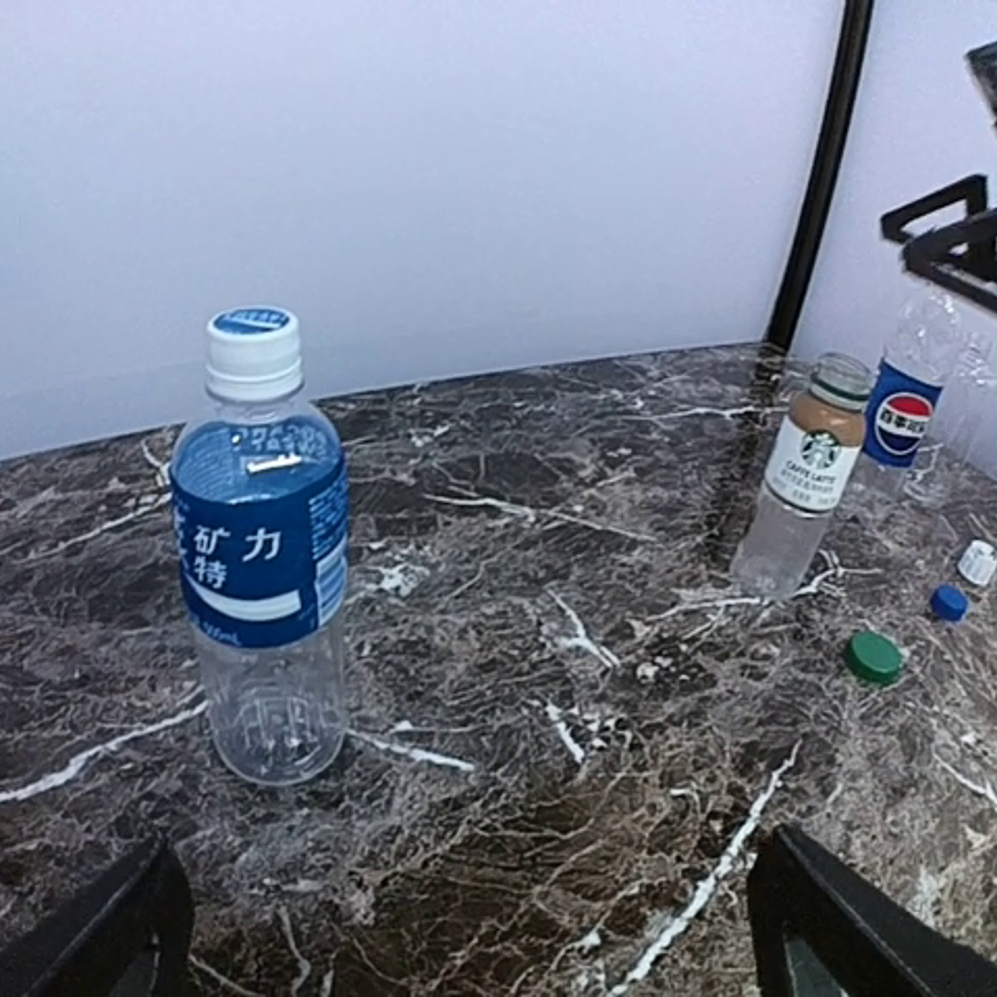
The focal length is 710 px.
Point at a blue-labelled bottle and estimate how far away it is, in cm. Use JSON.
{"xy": [277, 705], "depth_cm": 27.3}
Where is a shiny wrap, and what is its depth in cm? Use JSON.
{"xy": [262, 545], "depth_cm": 22.5}
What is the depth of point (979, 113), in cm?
63.0
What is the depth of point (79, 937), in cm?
6.2
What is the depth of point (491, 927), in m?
0.258
